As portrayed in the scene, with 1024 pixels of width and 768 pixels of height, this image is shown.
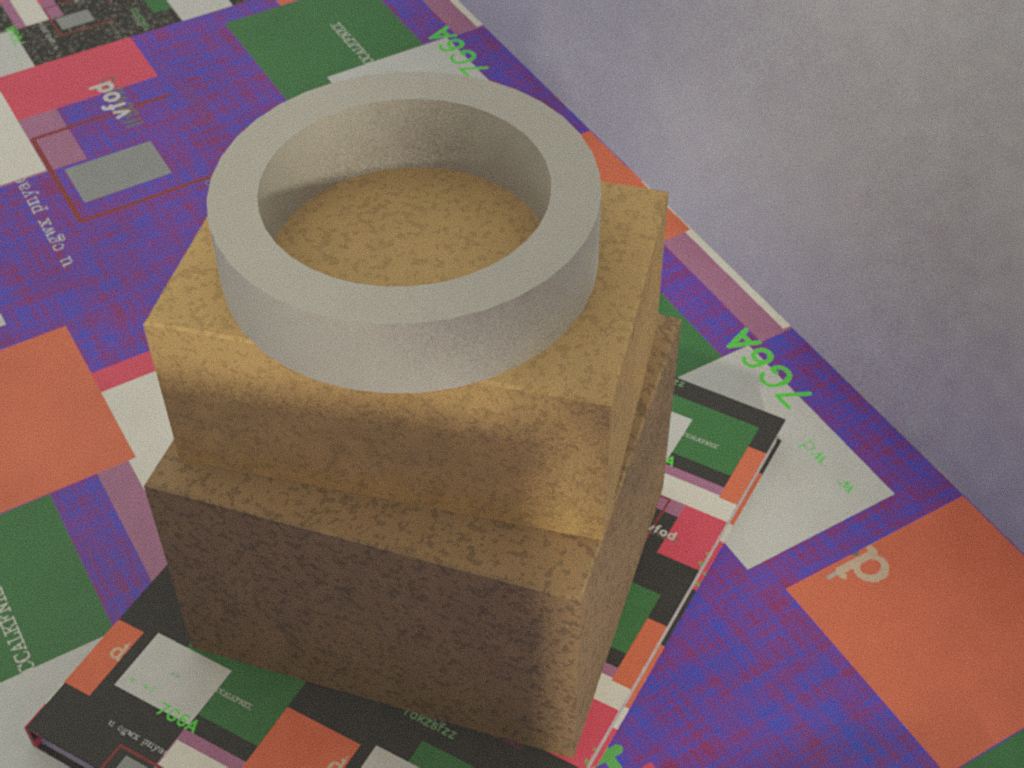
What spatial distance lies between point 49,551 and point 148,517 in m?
0.036

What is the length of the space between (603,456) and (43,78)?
18.01 inches

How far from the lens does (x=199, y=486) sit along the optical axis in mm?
414

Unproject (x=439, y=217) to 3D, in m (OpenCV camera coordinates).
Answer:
(-0.020, -0.046, 0.407)

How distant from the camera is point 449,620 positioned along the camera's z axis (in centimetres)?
41.4

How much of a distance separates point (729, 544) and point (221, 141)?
31.6cm

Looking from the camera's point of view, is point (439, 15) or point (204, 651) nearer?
point (204, 651)

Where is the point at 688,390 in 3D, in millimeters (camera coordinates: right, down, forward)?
(67, 2, 554)

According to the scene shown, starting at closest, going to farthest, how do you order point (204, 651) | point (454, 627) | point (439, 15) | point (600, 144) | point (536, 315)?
point (536, 315) → point (454, 627) → point (204, 651) → point (600, 144) → point (439, 15)

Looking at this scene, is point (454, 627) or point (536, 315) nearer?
point (536, 315)

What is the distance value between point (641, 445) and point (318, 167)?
124 mm

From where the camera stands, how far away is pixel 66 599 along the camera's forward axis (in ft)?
1.661

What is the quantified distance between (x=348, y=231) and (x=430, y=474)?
71 millimetres

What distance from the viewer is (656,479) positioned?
49.4 centimetres

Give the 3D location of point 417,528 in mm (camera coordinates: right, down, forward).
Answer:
(-26, 40, 403)

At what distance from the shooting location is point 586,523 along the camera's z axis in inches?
15.57

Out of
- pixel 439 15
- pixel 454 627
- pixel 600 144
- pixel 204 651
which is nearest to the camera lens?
pixel 454 627

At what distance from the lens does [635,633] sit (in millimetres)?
480

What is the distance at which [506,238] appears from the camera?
0.401 m

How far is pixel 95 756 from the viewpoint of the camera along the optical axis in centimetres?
45.1

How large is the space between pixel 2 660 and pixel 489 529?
193mm

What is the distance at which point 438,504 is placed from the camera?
1.330ft

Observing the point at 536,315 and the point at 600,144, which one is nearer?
the point at 536,315
